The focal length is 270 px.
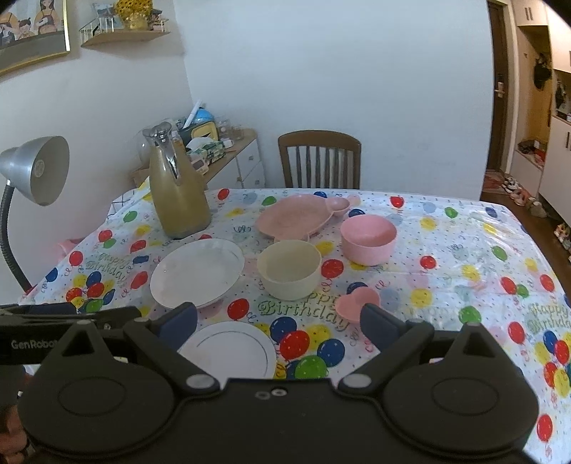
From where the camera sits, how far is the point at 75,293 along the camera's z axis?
50.2cm

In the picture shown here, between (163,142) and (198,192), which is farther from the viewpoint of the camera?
(198,192)

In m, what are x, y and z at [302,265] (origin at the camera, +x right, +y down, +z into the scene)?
(0.041, 0.041, 0.489)

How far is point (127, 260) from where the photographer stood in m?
0.593

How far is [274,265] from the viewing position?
1.619 ft

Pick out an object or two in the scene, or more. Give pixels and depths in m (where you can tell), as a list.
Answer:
- small white plate [228,350]: 0.391 m
- heart dish [357,303]

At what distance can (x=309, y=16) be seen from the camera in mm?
929

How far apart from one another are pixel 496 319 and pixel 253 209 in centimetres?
64.5

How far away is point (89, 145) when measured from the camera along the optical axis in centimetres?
74.7

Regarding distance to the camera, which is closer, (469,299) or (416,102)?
(469,299)

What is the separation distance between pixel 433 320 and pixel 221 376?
0.349m

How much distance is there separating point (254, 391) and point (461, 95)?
1.498 metres

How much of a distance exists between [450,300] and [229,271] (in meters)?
0.436

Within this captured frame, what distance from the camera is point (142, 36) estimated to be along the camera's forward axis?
2.589 feet

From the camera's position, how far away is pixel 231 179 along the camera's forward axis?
1.114 metres

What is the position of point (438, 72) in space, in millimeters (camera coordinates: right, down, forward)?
(772, -833, 924)

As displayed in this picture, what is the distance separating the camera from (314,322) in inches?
16.39

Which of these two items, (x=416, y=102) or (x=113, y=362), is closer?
(x=113, y=362)
